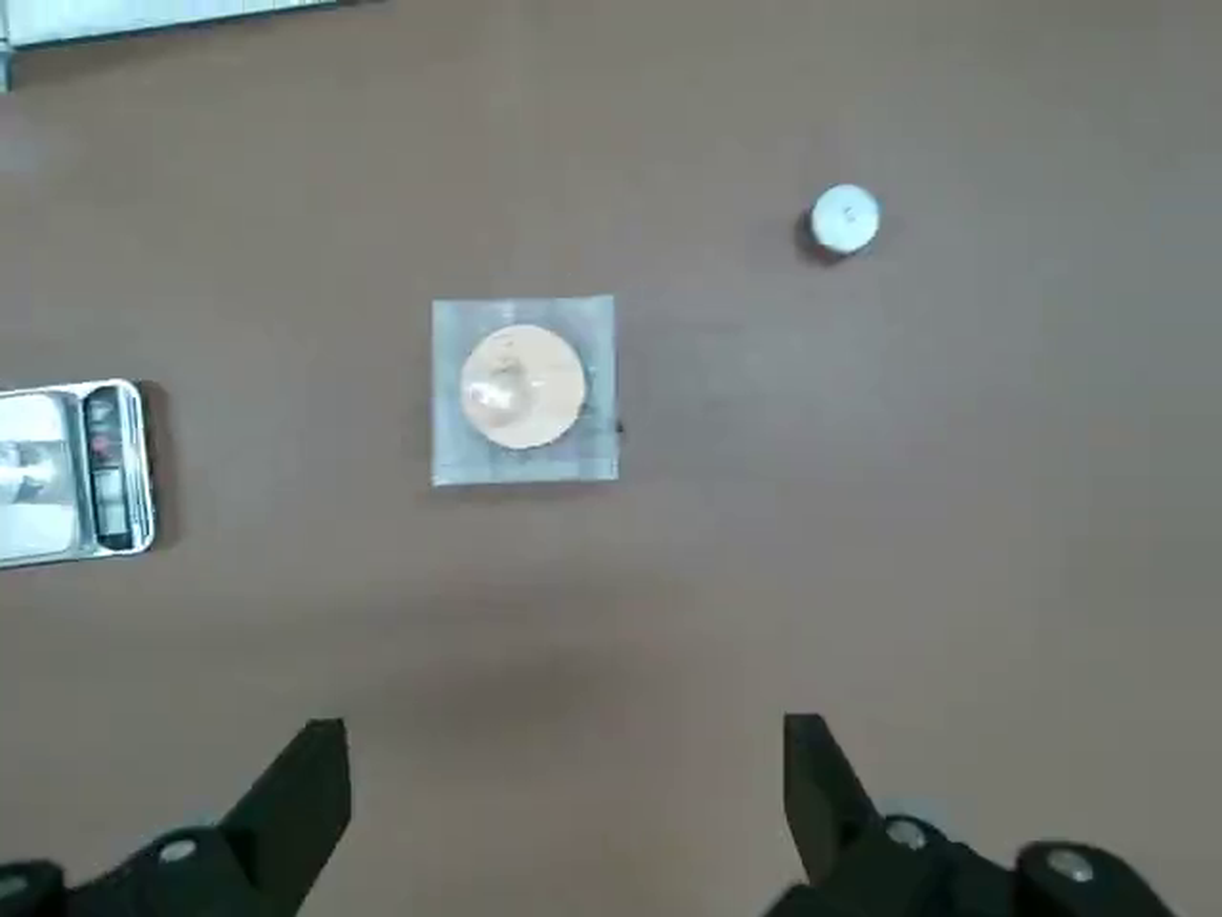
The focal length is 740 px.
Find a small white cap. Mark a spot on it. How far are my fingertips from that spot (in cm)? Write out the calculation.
Where the fingertips would meet: pixel (572, 721), depth ≈ 15.6 cm
Small white cap: pixel (846, 209), depth ≈ 58.9 cm
Ahead = object depth − fingertip depth = 58.9 − 15.6 = 43.3 cm
Right of the fingertips ≈ 19.5 cm
Down from the fingertips ≈ -25.7 cm
Distance = √(ahead² + right² + down²) = √(43.3² + 19.5² + (-25.7)²) = 54.0 cm
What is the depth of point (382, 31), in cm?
63.9
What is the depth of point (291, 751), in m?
0.143
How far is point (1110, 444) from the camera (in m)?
0.612
